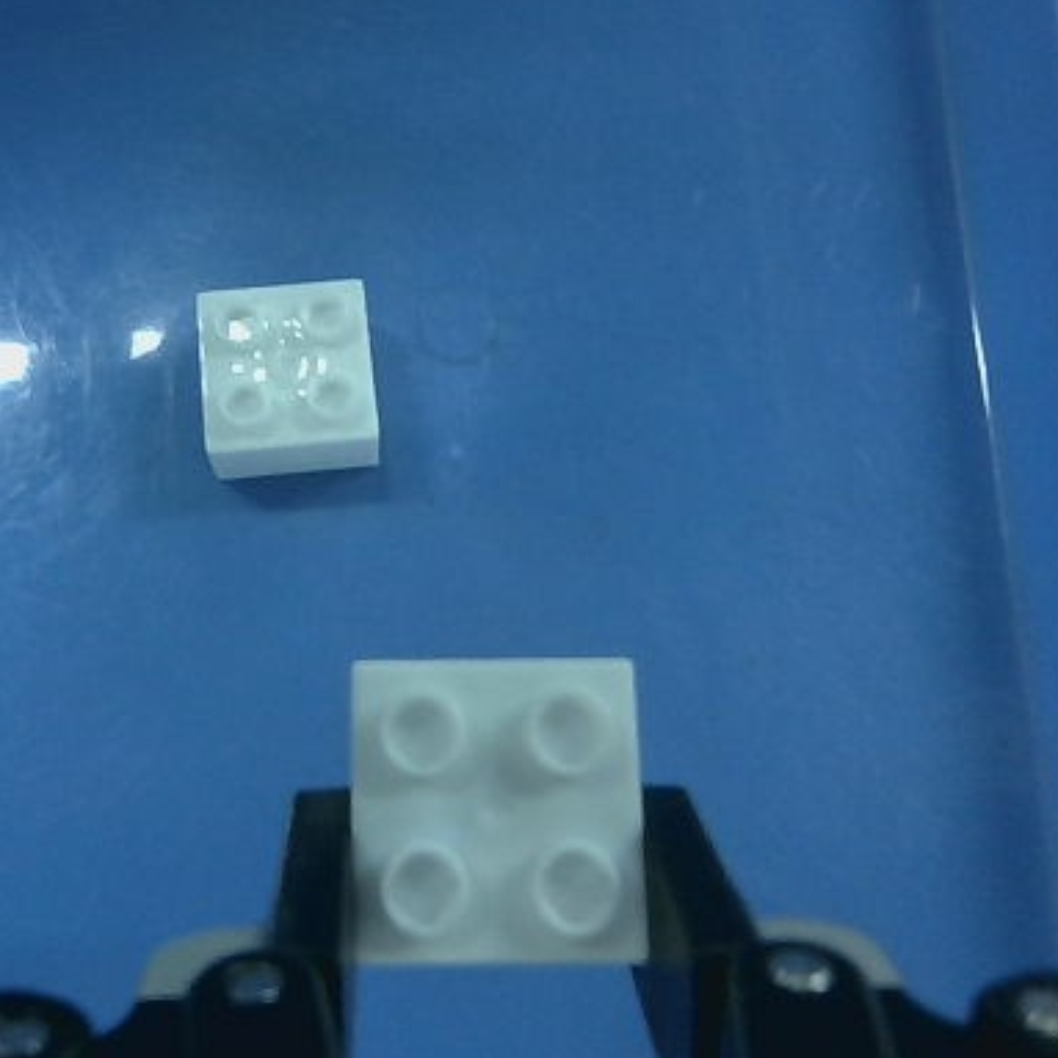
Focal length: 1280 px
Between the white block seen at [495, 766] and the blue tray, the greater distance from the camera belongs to the blue tray.
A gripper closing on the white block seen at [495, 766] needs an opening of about 0.03 meters.
